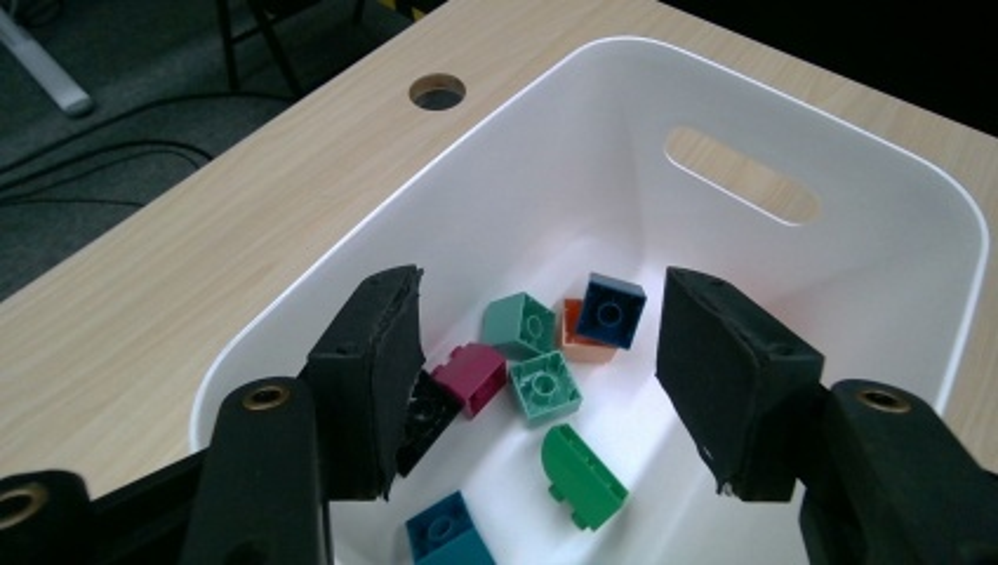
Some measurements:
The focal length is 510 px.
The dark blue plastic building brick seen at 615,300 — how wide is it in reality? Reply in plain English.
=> A gripper closing on the dark blue plastic building brick seen at 615,300 needs an opening of about 3.1 centimetres.
